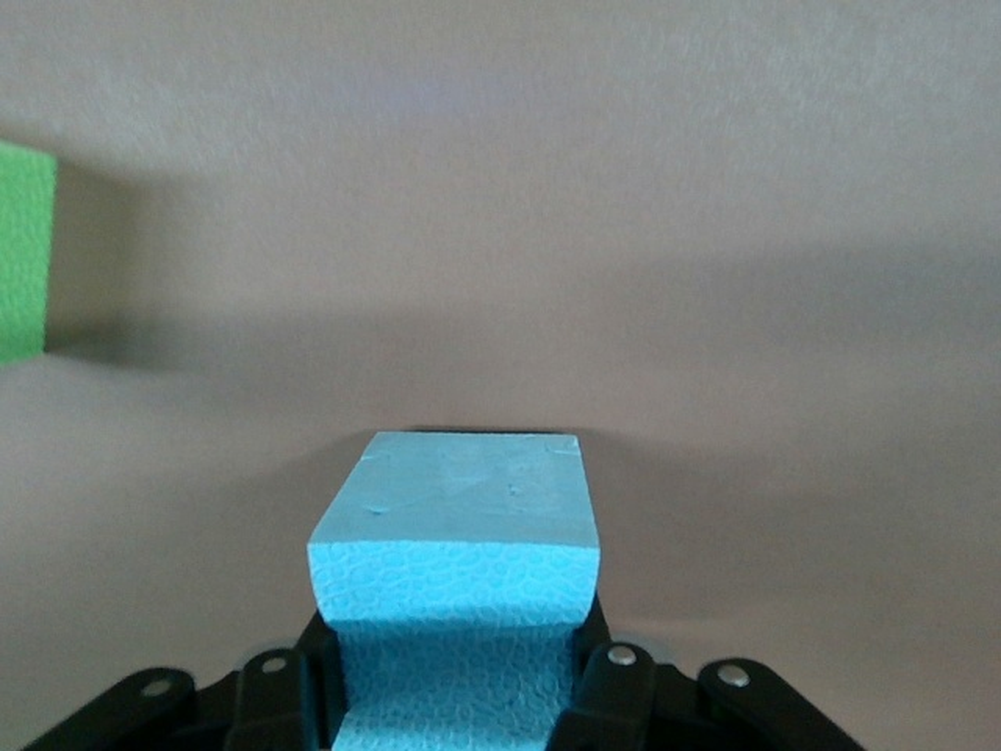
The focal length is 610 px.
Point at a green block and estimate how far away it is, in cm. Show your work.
Pixel: (25, 171)
Edge pixels: (28, 149), (28, 357)
Apparent size = 357 - 149 = 208 px
Physical size ~ 6.1 cm
Distance from the camera = focal length * physical size / apparent size = 610 * 6.1 / 208 = 17.9 cm
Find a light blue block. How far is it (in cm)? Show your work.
Pixel: (454, 548)
Edge pixels: (315, 592), (593, 592)
Apparent size = 593 - 315 = 278 px
Physical size ~ 5.7 cm
Distance from the camera = focal length * physical size / apparent size = 610 * 5.7 / 278 = 12.5 cm
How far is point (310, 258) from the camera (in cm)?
17.7
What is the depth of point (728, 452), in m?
0.19
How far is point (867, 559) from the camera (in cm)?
19.8
